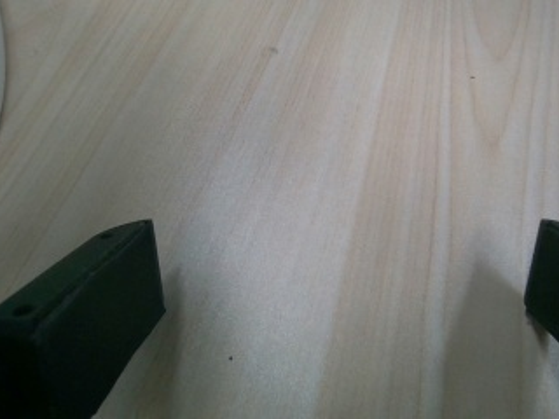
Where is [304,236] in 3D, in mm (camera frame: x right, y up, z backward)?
(7, -7, -104)

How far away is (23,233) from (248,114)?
0.073m

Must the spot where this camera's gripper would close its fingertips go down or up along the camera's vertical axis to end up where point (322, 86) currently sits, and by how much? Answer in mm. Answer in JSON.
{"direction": "up", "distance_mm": 50}

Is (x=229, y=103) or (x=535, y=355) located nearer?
(x=535, y=355)

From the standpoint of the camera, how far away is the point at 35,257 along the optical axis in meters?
0.106

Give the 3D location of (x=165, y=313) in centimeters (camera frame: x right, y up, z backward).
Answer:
(-2.8, -2.6, -9.7)

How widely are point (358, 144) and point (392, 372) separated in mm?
66

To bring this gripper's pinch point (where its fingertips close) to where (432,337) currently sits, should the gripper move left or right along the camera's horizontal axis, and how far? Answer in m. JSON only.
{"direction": "right", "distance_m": 0.020}

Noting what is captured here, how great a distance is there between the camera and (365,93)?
127mm

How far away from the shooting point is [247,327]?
0.309 ft

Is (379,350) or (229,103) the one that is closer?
(379,350)

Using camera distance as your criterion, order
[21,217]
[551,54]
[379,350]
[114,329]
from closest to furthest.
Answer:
[114,329] < [379,350] < [21,217] < [551,54]

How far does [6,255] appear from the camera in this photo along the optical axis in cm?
10.7

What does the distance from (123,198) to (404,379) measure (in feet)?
0.295

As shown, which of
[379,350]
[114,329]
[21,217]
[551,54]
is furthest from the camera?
[551,54]

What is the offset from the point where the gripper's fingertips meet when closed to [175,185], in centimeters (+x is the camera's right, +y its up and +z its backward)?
(-4.8, 1.4, -0.2)

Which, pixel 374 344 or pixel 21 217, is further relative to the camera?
pixel 21 217

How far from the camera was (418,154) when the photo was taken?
0.377ft

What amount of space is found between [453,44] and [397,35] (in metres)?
0.021

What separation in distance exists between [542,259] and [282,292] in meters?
0.060

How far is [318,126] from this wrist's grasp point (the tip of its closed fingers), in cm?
3.6

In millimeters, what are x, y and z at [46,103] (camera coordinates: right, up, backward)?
(-77, 35, -131)

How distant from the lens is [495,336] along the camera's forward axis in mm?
90

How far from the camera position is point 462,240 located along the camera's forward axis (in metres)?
0.101

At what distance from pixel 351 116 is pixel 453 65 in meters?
0.045

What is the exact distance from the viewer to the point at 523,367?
0.282 ft

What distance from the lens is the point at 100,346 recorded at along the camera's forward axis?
0.063m
